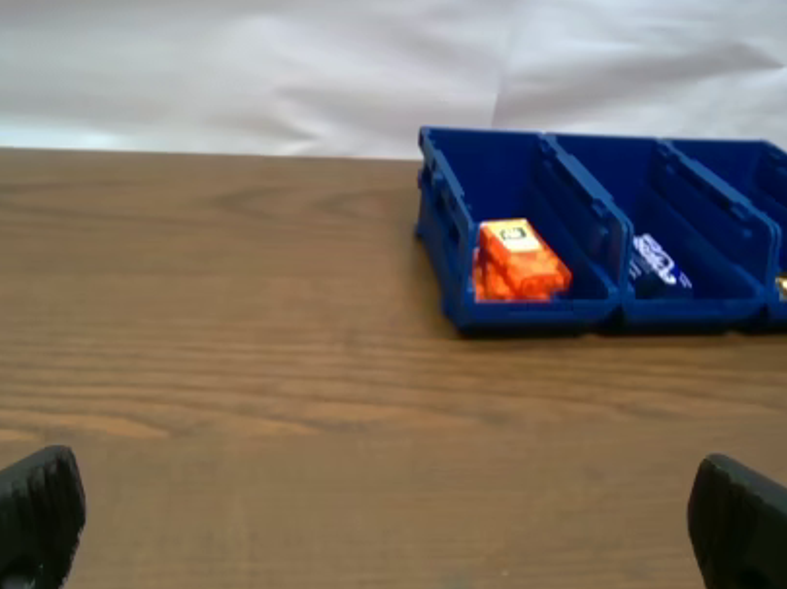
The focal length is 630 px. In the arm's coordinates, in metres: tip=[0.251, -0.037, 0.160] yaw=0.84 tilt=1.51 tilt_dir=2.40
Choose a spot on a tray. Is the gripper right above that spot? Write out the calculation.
Tray: at (521, 311)
Where the gripper would land: below the picture
Error right in the picture ≈ 0.088 m
Error up in the picture ≈ 0.254 m
Picture right, in the arm's axes = (cos(yaw), sin(yaw)) = (cos(0.84), sin(0.84)) = (0.667, 0.745)
Picture up, in the arm's axes = (-sin(yaw), cos(yaw)) = (-0.745, 0.667)
Move = error right · picture right + error up · picture up = 0.088 · (0.667, 0.745) + 0.254 · (-0.745, 0.667) = (-0.131, 0.235) m
New position = tip + move = (0.251, -0.037) + (-0.131, 0.235) = (0.120, 0.198) m
Distance to move = √((-0.131)² + 0.235²) = 0.269 m
Lined up (within 0.02 m)? 0.269 ≥ 0.02, so no
